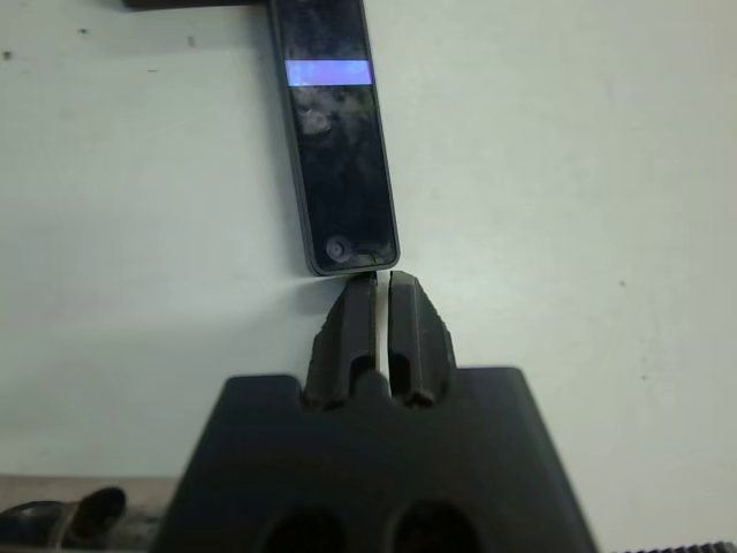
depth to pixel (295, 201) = 11.9 cm
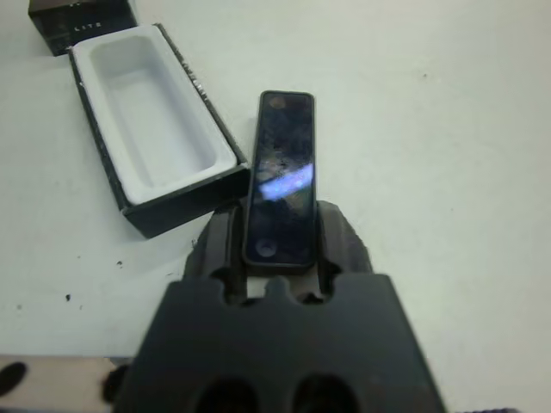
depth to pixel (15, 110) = 13.2 cm
